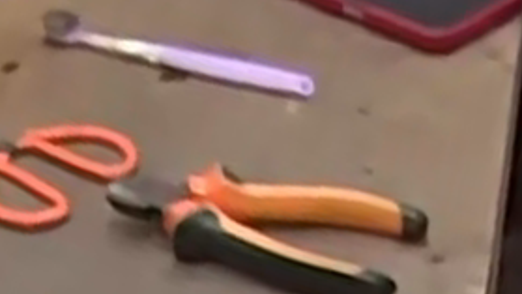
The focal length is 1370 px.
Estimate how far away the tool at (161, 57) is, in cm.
79.9
